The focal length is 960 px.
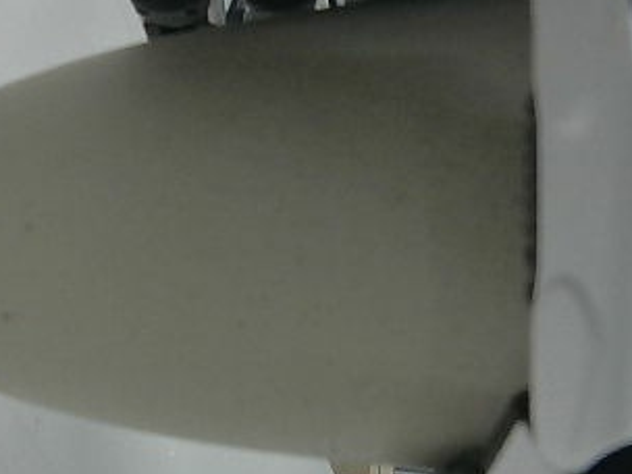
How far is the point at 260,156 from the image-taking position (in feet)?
0.362

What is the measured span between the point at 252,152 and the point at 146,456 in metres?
0.535

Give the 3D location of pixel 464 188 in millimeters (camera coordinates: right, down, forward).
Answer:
(16, -5, 102)

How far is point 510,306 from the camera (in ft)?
0.328

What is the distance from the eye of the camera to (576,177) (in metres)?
0.081

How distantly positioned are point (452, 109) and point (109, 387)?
0.189ft

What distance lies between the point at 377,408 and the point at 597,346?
0.033 metres

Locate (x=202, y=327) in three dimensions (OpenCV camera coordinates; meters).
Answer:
(-0.013, 0.011, 0.114)

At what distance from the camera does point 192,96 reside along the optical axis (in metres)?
0.117

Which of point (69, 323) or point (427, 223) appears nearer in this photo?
point (427, 223)

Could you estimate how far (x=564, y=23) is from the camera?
0.265ft

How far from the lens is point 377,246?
4.11 inches

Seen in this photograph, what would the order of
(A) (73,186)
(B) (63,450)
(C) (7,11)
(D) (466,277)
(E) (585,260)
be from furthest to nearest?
(B) (63,450) > (C) (7,11) > (A) (73,186) > (D) (466,277) > (E) (585,260)

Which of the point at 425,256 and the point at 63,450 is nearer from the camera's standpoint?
the point at 425,256

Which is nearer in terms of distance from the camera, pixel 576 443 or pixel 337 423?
pixel 576 443

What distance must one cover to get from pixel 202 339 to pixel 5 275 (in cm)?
3.2

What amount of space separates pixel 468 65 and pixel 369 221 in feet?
0.065

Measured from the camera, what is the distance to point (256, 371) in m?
0.112

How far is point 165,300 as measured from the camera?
4.56 inches

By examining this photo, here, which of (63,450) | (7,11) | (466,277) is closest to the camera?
(466,277)

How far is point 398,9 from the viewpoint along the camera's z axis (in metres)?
0.111

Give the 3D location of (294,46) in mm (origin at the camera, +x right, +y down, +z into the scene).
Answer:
(-3, -23, 115)

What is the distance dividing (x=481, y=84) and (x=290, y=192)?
0.95 inches
